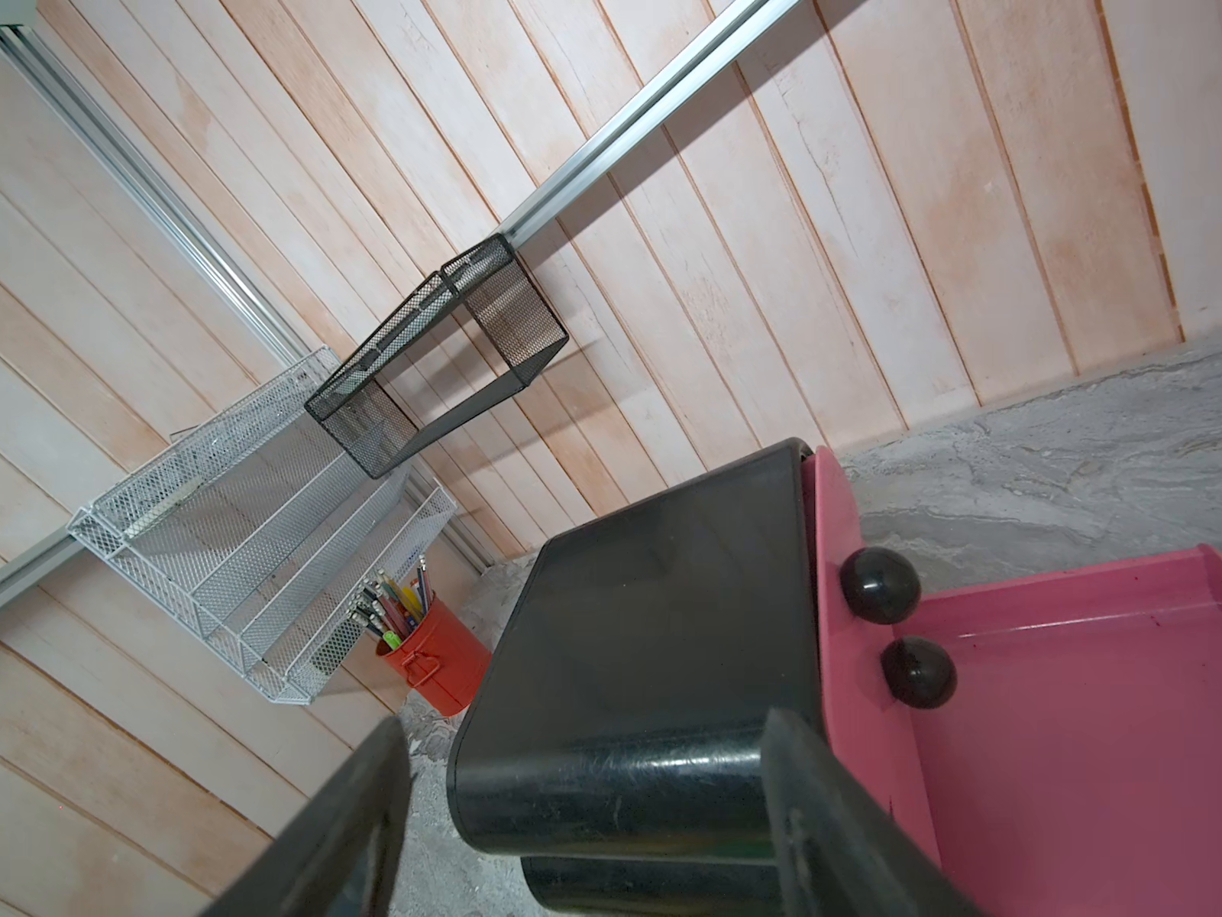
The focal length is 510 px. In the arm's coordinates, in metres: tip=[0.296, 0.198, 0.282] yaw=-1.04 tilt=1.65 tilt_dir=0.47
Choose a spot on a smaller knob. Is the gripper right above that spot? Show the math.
Smaller knob: at (878, 578)
Going straight down, the gripper lands: below the image
Offset right in the image ≈ 0.071 m
Offset up in the image ≈ 0.116 m
Image right, in the arm's axes = (cos(yaw), sin(yaw)) = (cos(-1.04), sin(-1.04)) = (0.506, -0.862)
Image up, in the arm's axes = (-sin(yaw), cos(yaw)) = (0.862, 0.506)
Move = offset right × image right + offset up × image up = 0.071 × (0.506, -0.862) + 0.116 × (0.862, 0.506) = (0.136, -0.003) m
New position = tip + move = (0.296, 0.198) + (0.136, -0.003) = (0.432, 0.195) m
Length of the move = √(0.136² + (-0.003)²) = 0.136 m
Lined up (within 0.02 m)? 0.136 ≥ 0.02, so no
